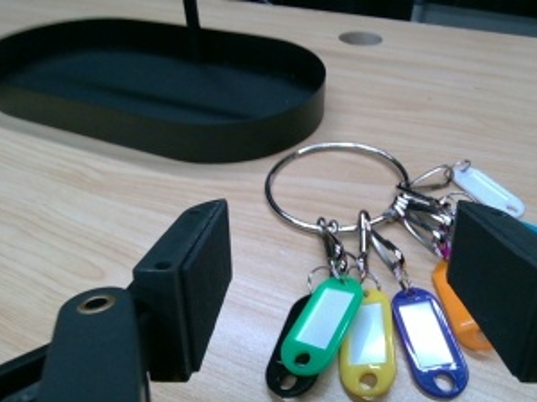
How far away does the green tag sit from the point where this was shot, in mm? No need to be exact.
approx. 149 mm
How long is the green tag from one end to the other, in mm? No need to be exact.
approx. 45 mm
